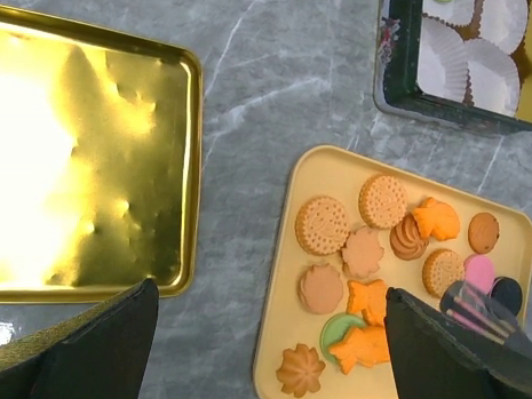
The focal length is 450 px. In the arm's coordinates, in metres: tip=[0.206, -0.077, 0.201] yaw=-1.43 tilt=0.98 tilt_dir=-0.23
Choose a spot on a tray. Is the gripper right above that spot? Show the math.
Tray: pixel (62, 124)
Where the gripper would land: (155, 265)
Gap right in the image ≈ -0.061 m
Gap up in the image ≈ 0.092 m
Image right, in the arm's axes = (cos(yaw), sin(yaw)) = (cos(-1.43), sin(-1.43)) = (0.140, -0.990)
Image up, in the arm's axes = (-sin(yaw), cos(yaw)) = (0.990, 0.140)
Move = gap right × image right + gap up × image up = -0.061 × (0.140, -0.990) + 0.092 × (0.990, 0.140) = (0.083, 0.073) m
Target = tip + move = (0.206, -0.077) + (0.083, 0.073) = (0.289, -0.004) m
Distance to move = √(0.083² + 0.073²) = 0.111 m
Lined up (within 0.02 m)? 0.111 ≥ 0.02, so no
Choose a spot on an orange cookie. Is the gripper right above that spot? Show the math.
Orange cookie: pixel (320, 224)
Where the gripper would land: (155, 265)
Gap right in the image ≈ 0.129 m
Gap up in the image ≈ 0.032 m
Image right, in the arm's axes = (cos(yaw), sin(yaw)) = (cos(-1.43), sin(-1.43)) = (0.140, -0.990)
Image up, in the arm's axes = (-sin(yaw), cos(yaw)) = (0.990, 0.140)
Move = gap right × image right + gap up × image up = 0.129 × (0.140, -0.990) + 0.032 × (0.990, 0.140) = (0.050, -0.123) m
Target = tip + move = (0.206, -0.077) + (0.050, -0.123) = (0.256, -0.200) m
Distance to move = √(0.050² + (-0.123)²) = 0.133 m
Lined up (within 0.02 m)? 0.133 ≥ 0.02, so no
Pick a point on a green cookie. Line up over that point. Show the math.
Green cookie: pixel (339, 324)
Where the gripper would land: (155, 265)
Gap right in the image ≈ 0.152 m
Gap up in the image ≈ -0.051 m
Image right, in the arm's axes = (cos(yaw), sin(yaw)) = (cos(-1.43), sin(-1.43)) = (0.140, -0.990)
Image up, in the arm's axes = (-sin(yaw), cos(yaw)) = (0.990, 0.140)
Move = gap right × image right + gap up × image up = 0.152 × (0.140, -0.990) + (-0.051) × (0.990, 0.140) = (-0.029, -0.158) m
Target = tip + move = (0.206, -0.077) + (-0.029, -0.158) = (0.177, -0.235) m
Distance to move = √((-0.029)² + (-0.158)²) = 0.161 m
Lined up to begin with (within 0.02 m)? 0.161 ≥ 0.02, so no
